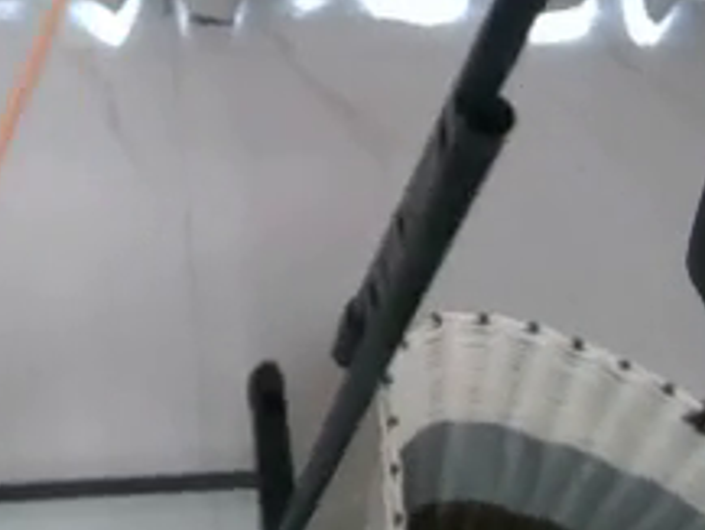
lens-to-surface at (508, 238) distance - 1.39 metres
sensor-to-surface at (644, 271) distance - 1.41 metres
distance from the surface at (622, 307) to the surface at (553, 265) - 0.10 metres
